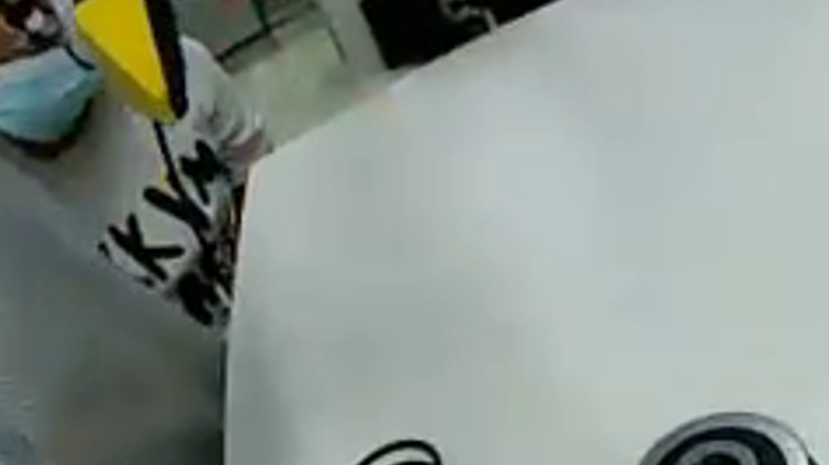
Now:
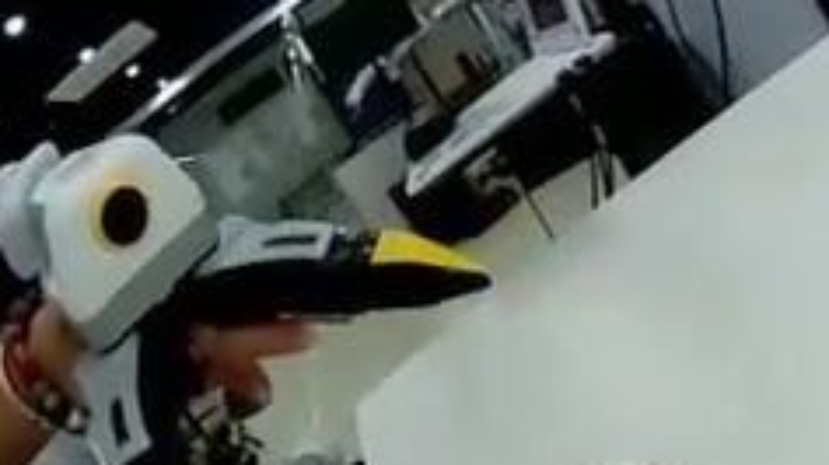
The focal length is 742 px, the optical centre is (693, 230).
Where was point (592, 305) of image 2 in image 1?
[502, 92]
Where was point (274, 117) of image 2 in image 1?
out of view
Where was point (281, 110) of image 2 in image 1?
out of view
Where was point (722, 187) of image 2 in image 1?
[661, 6]
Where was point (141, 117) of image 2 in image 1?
out of view
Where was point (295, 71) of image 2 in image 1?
out of view
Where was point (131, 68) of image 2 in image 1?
out of view
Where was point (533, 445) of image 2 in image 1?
[401, 207]
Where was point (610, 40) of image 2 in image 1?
out of view
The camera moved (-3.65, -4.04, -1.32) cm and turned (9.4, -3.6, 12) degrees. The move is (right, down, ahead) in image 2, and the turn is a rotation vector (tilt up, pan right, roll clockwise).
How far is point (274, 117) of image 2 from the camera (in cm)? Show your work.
In image 1: out of view, so can't triangulate
Depth ~ 432.5 cm
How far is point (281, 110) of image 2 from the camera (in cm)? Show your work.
In image 1: out of view, so can't triangulate
Depth ~ 433.1 cm
